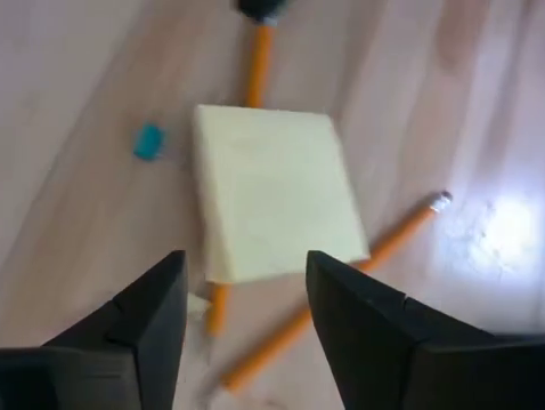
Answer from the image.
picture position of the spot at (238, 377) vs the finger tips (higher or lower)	lower
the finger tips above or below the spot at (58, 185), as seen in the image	below
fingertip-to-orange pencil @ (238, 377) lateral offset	0.002 m to the left
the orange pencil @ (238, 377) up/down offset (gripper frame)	0.078 m down
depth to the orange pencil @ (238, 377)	0.170 m
